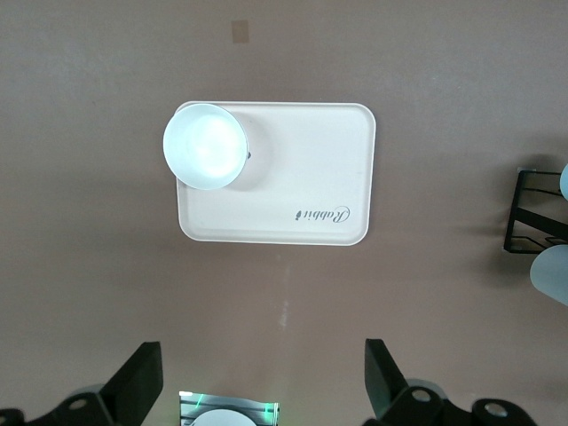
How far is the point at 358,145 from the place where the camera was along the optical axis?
522 mm

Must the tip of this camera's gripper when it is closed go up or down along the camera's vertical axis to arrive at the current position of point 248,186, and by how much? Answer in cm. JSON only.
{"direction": "up", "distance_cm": 11.0}

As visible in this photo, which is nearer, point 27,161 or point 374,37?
point 374,37

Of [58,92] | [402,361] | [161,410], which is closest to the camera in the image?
[58,92]

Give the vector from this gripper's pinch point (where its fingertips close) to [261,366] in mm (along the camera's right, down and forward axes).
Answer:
(-37, 215, 469)

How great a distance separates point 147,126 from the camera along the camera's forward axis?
53.3cm

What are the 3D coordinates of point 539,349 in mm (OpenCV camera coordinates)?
(440, 231, 595)

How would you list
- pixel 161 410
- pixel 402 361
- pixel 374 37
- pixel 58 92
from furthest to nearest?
1. pixel 161 410
2. pixel 402 361
3. pixel 58 92
4. pixel 374 37

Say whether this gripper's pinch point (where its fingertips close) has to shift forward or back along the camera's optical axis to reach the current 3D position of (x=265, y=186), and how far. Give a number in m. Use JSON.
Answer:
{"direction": "forward", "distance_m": 0.382}

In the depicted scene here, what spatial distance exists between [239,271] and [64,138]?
0.353 meters

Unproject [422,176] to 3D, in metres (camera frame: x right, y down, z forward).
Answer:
(0.209, -0.063, 0.531)

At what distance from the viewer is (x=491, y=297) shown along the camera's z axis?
22.67 inches

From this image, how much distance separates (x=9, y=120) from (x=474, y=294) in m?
0.809

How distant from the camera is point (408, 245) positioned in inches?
22.06

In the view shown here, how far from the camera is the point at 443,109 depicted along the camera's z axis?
50.5cm

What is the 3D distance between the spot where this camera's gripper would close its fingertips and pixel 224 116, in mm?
393

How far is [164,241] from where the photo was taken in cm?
58.1

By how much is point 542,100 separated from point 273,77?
0.392 m

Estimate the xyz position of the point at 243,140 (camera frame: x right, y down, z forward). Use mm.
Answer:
(-62, -109, 491)

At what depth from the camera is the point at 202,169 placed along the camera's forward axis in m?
0.522

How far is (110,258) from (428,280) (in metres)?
0.544

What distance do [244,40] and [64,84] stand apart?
28.7 cm

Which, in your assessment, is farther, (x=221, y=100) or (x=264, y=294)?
(x=264, y=294)

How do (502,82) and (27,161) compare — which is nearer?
(502,82)

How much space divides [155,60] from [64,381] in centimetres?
62.2

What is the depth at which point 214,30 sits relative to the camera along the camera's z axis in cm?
49.3

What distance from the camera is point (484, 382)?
2.023 feet
